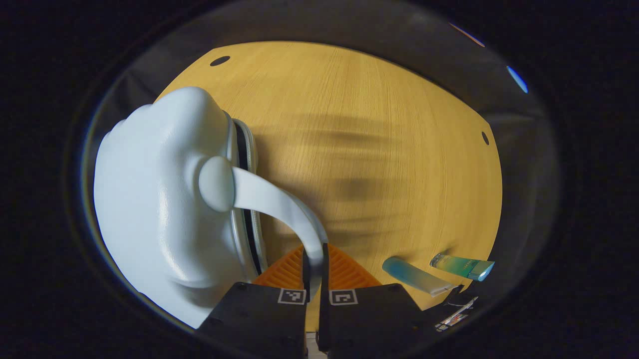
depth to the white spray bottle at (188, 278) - No white spray bottle in view.
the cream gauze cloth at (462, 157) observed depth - Not in frame.
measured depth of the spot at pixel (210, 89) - 22.8 cm.
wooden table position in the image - (379, 150)
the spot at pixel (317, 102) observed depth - 24.2 cm.
